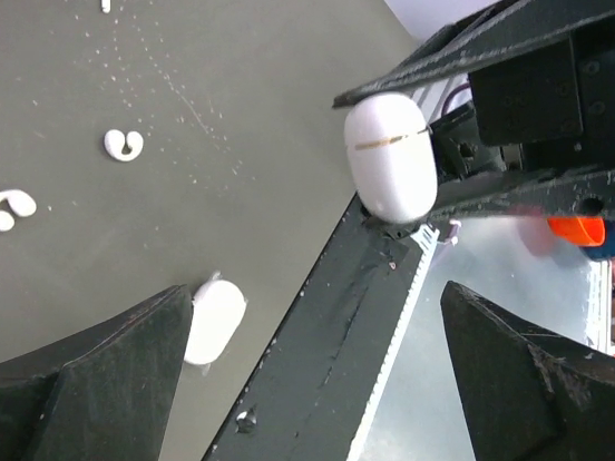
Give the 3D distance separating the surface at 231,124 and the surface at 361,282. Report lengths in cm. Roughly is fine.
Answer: About 20 centimetres.
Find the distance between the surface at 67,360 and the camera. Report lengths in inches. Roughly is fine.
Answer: It's about 3 inches away.
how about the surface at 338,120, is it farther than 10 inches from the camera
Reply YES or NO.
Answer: YES
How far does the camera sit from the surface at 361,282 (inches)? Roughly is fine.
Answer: Roughly 18 inches.
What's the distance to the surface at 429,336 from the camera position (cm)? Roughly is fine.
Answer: Depth: 49 centimetres.
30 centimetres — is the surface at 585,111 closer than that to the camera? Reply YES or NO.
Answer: YES
